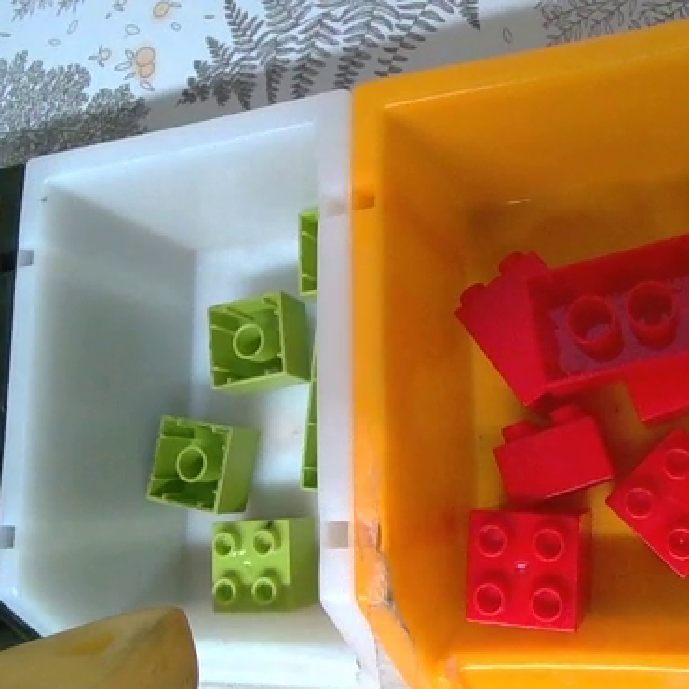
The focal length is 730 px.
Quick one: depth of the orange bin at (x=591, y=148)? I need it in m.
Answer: around 0.221 metres
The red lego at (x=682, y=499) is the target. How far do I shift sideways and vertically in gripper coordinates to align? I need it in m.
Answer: 0.069 metres right, 0.055 metres down
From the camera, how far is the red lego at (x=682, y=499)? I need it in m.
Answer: around 0.212 metres
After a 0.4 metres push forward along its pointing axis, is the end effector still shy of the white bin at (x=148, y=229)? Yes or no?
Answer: no
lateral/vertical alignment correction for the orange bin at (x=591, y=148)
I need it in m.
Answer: 0.044 metres right, 0.037 metres up
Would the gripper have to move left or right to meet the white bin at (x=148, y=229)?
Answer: left
